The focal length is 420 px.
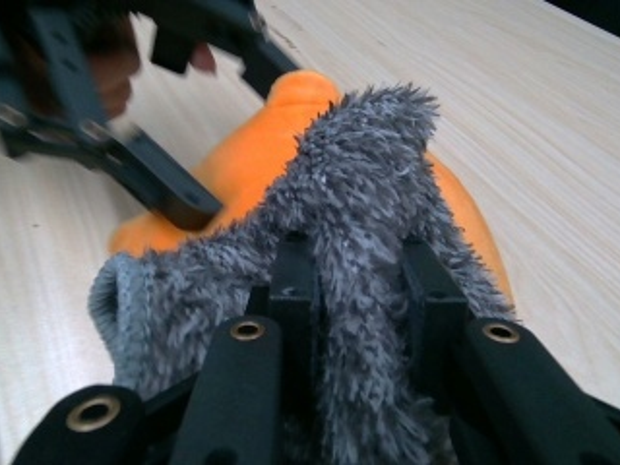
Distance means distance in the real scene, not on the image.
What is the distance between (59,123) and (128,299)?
3.16 inches

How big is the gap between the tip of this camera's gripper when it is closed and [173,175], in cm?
6.5

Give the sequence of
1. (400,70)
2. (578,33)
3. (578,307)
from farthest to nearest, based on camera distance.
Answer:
(578,33) → (400,70) → (578,307)

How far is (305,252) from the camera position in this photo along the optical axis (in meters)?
0.086

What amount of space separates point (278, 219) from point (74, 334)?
147 millimetres

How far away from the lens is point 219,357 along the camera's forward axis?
6.1 cm

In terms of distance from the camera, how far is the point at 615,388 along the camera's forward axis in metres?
0.195

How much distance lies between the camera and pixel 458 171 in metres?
0.285

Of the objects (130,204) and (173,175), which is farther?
(130,204)

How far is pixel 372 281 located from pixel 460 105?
30.0cm

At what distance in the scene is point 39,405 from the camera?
0.169 metres

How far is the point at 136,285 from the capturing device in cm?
8.8

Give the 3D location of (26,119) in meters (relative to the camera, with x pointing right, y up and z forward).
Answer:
(-0.085, 0.034, 0.125)

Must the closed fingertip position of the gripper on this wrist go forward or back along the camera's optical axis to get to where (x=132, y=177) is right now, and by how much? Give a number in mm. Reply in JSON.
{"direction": "forward", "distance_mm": 28}

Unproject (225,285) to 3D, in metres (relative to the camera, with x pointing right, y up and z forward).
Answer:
(-0.018, -0.011, 0.090)

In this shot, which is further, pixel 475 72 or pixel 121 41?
pixel 475 72

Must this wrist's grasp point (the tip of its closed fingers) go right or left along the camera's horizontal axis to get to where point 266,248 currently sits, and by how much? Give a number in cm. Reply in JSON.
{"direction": "left", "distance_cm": 1.8}

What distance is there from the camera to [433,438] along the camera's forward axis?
2.87 inches

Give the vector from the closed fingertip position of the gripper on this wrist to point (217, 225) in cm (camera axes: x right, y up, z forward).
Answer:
(-3.8, 0.9, 2.5)

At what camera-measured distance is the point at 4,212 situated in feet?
0.757

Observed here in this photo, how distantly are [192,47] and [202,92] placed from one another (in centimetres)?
14.9

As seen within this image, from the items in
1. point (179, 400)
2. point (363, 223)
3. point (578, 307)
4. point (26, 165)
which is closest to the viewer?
point (179, 400)

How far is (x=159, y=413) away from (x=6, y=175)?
0.252 m

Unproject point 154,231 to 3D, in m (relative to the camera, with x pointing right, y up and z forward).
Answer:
(-0.052, 0.000, 0.140)

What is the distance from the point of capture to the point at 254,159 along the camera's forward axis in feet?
0.431

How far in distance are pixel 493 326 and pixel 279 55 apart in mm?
145

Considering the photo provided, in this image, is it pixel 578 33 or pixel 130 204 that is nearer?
pixel 130 204
